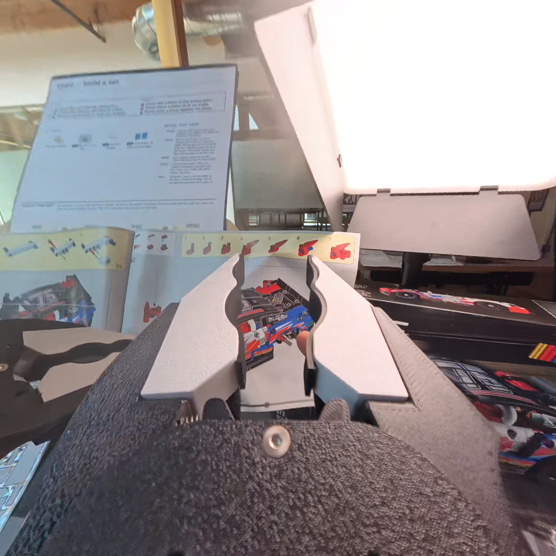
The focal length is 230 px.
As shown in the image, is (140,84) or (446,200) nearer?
(446,200)

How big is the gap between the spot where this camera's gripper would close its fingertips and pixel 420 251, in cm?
18.0

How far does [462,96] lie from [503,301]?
21.1cm

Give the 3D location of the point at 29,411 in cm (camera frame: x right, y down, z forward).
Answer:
(-15.5, 8.3, 14.5)

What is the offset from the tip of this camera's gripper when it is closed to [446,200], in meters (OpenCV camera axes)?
(0.186, -0.071, 0.105)

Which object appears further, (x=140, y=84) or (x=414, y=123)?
(x=140, y=84)

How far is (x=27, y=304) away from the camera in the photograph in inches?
10.98

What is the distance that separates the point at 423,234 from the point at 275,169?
353.0 cm

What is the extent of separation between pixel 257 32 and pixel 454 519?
0.141 m

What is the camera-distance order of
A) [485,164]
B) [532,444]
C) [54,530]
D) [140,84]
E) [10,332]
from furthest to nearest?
1. [140,84]
2. [532,444]
3. [485,164]
4. [10,332]
5. [54,530]

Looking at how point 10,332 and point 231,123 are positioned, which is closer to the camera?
point 10,332

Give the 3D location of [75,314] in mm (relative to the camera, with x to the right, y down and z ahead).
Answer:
(-231, 41, 266)

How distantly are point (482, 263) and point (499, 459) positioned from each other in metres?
1.487

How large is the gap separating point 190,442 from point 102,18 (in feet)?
15.868

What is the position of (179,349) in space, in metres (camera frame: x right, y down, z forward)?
(-0.031, 0.023, 0.074)

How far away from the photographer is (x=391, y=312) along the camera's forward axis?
0.860 feet

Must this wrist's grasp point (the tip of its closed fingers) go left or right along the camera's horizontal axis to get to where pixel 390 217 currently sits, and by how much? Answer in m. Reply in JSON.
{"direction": "right", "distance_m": 0.131}

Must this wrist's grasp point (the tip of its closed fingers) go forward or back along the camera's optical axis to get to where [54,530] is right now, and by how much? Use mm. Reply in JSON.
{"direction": "back", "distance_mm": 112}

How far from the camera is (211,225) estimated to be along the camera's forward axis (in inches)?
10.95

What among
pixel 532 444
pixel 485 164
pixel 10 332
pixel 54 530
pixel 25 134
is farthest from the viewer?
pixel 25 134

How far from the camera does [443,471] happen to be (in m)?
0.049

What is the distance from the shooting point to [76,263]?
0.882ft

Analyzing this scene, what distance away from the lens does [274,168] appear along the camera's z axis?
3.417 metres

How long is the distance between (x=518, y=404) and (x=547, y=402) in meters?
0.022

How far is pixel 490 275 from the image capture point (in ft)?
4.694

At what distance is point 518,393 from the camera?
22.9cm

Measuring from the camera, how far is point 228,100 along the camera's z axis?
0.318 metres
